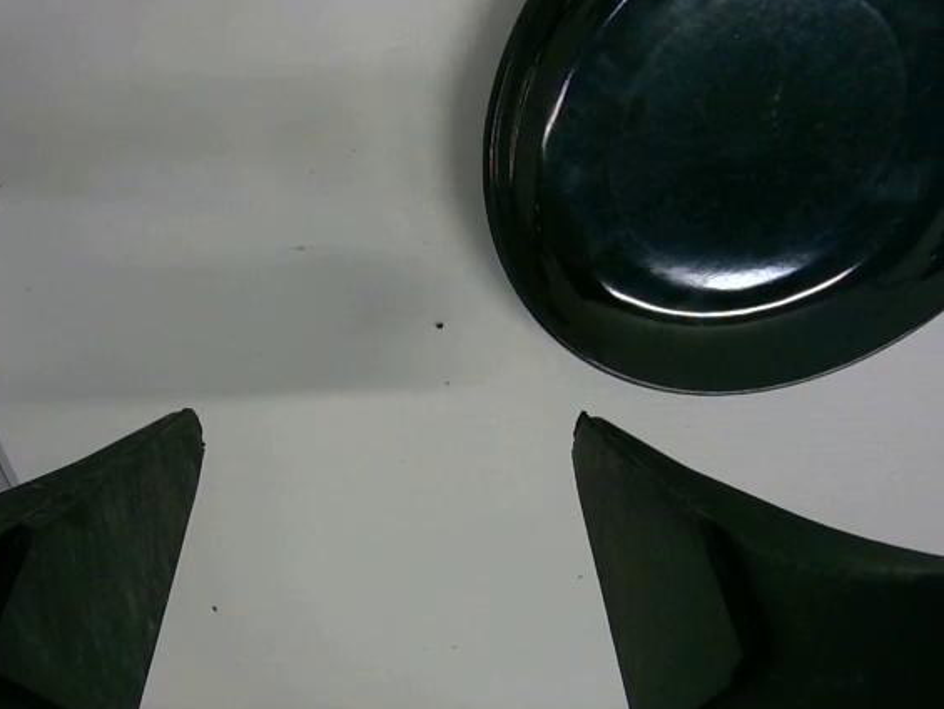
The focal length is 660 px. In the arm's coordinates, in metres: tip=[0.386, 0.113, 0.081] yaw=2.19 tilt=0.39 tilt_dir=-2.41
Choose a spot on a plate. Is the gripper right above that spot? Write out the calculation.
Plate: pixel (715, 179)
Where the gripper would land: (403, 304)
Offset right in the picture ~ 0.090 m
Offset up in the picture ~ 0.042 m
Picture right, in the arm's axes = (cos(yaw), sin(yaw)) = (cos(2.19), sin(2.19)) = (-0.580, 0.814)
Picture up, in the arm's axes = (-sin(yaw), cos(yaw)) = (-0.814, -0.580)
Move = offset right * picture right + offset up * picture up = 0.090 * (-0.580, 0.814) + 0.042 * (-0.814, -0.580) = (-0.086, 0.049) m
Target = tip + move = (0.386, 0.113) + (-0.086, 0.049) = (0.300, 0.162) m
Distance to move = sqrt((-0.086)**2 + 0.049**2) = 0.099 m
Lined up (within 0.02 m)? 0.099 >= 0.02, so no
